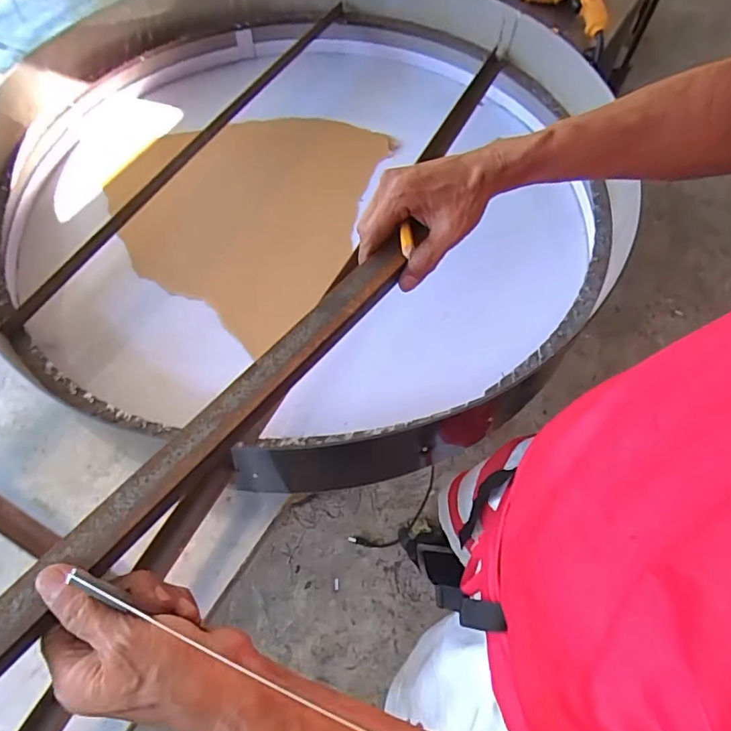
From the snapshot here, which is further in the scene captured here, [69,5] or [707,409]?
[69,5]

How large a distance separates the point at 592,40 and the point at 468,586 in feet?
3.56

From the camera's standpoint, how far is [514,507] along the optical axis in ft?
1.37

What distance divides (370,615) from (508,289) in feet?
2.84

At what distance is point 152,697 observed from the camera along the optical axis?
0.850 ft

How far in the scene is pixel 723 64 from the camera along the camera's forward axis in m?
0.40

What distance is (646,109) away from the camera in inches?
15.89

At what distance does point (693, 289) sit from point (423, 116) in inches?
50.48

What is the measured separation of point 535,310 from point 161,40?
2.679ft

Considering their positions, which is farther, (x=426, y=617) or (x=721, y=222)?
(x=721, y=222)

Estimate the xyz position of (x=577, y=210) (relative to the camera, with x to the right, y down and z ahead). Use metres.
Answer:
(0.306, -0.224, 0.756)

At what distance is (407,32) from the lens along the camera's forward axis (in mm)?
956

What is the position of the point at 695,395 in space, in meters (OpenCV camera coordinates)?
(0.166, 0.015, 0.267)

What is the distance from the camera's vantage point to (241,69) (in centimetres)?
102.4

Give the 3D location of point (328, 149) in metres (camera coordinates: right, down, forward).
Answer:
(-0.072, -0.418, 0.992)

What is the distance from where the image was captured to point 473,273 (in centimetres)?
76.5

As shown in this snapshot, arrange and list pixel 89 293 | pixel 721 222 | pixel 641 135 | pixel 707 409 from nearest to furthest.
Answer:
pixel 707 409
pixel 641 135
pixel 89 293
pixel 721 222

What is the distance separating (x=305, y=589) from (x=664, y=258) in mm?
1604

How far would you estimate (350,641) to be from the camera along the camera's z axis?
3.961 ft

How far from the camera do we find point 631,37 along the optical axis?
6.016 ft

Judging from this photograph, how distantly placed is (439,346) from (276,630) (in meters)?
0.83

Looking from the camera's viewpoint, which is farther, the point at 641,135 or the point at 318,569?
the point at 318,569

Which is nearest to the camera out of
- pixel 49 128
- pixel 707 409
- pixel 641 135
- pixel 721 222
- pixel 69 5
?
pixel 707 409
